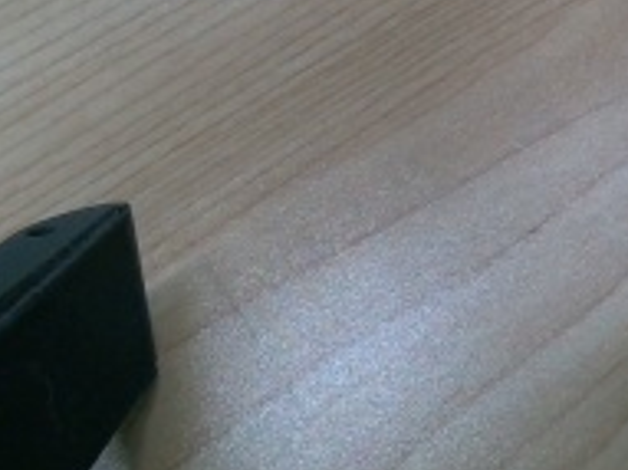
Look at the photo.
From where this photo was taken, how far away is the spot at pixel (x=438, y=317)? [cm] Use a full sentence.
The camera depth at the spot at pixel (x=438, y=317) is 9.9 cm.
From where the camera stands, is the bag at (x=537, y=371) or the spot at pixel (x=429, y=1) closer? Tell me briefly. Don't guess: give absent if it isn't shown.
absent
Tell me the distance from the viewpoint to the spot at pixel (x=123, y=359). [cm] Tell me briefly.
The spot at pixel (x=123, y=359) sits 8.5 cm from the camera.
